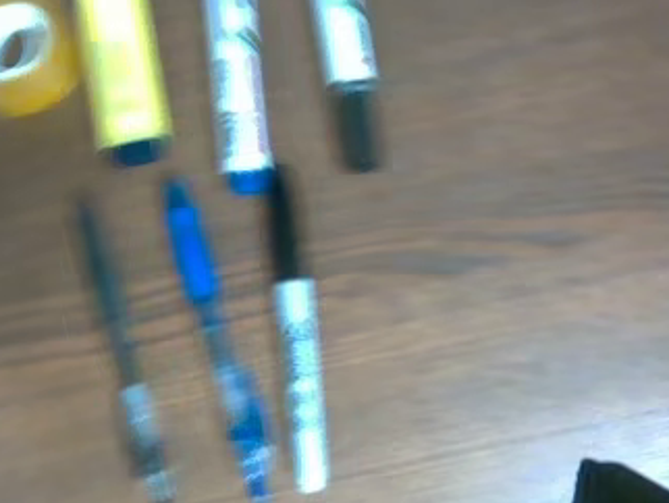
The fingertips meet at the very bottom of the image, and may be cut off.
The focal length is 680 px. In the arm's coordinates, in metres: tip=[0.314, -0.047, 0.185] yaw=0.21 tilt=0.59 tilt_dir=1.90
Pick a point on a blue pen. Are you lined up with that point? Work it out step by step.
Blue pen: pixel (244, 406)
Spot straight below the gripper: (290, 403)
Gap right in the image ≈ -0.020 m
Gap up in the image ≈ -0.002 m
Image right, in the arm's axes = (cos(yaw), sin(yaw)) = (cos(0.21), sin(0.21)) = (0.978, 0.208)
Image up, in the arm's axes = (-sin(yaw), cos(yaw)) = (-0.208, 0.978)
Move = gap right * image right + gap up * image up = -0.020 * (0.978, 0.208) + (-0.002) * (-0.208, 0.978) = (-0.019, -0.006) m
New position = tip + move = (0.314, -0.047) + (-0.019, -0.006) = (0.295, -0.053) m
Distance to move = sqrt((-0.019)^2 + (-0.006)^2) = 0.01992 m
Lined up (within 0.02 m)? 0.01992 < 0.02, so yes
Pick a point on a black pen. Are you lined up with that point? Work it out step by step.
Black pen: pixel (293, 283)
Spot straight below the gripper: (290, 403)
Gap right in the image ≈ 0.001 m
Gap up in the image ≈ 0.049 m
Image right, in the arm's axes = (cos(yaw), sin(yaw)) = (cos(0.21), sin(0.21)) = (0.978, 0.208)
Image up, in the arm's axes = (-sin(yaw), cos(yaw)) = (-0.208, 0.978)
Move = gap right * image right + gap up * image up = 0.001 * (0.978, 0.208) + 0.049 * (-0.208, 0.978) = (-0.009, 0.048) m
New position = tip + move = (0.314, -0.047) + (-0.009, 0.048) = (0.305, 0.001) m
Distance to move = sqrt((-0.009)^2 + 0.048^2) = 0.049 m
Lined up (within 0.02 m)? 0.049 >= 0.02, so no
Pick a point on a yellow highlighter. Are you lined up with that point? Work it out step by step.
Yellow highlighter: pixel (119, 44)
Spot straight below the gripper: (290, 403)
Gap right in the image ≈ -0.076 m
Gap up in the image ≈ 0.155 m
Image right, in the arm's axes = (cos(yaw), sin(yaw)) = (cos(0.21), sin(0.21)) = (0.978, 0.208)
Image up, in the arm's axes = (-sin(yaw), cos(yaw)) = (-0.208, 0.978)
Move = gap right * image right + gap up * image up = -0.076 * (0.978, 0.208) + 0.155 * (-0.208, 0.978) = (-0.107, 0.136) m
New position = tip + move = (0.314, -0.047) + (-0.107, 0.136) = (0.207, 0.089) m
Distance to move = sqrt((-0.107)^2 + 0.136^2) = 0.173 m
Lined up (within 0.02 m)? 0.173 >= 0.02, so no
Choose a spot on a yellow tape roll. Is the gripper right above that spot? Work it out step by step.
Yellow tape roll: pixel (7, 50)
Spot straight below the gripper: (290, 403)
Gap right in the image ≈ -0.135 m
Gap up in the image ≈ 0.160 m
Image right, in the arm's axes = (cos(yaw), sin(yaw)) = (cos(0.21), sin(0.21)) = (0.978, 0.208)
Image up, in the arm's axes = (-sin(yaw), cos(yaw)) = (-0.208, 0.978)
Move = gap right * image right + gap up * image up = -0.135 * (0.978, 0.208) + 0.160 * (-0.208, 0.978) = (-0.165, 0.128) m
New position = tip + move = (0.314, -0.047) + (-0.165, 0.128) = (0.149, 0.081) m
Distance to move = sqrt((-0.165)^2 + 0.128^2) = 0.209 m
Lined up (within 0.02 m)? 0.209 >= 0.02, so no
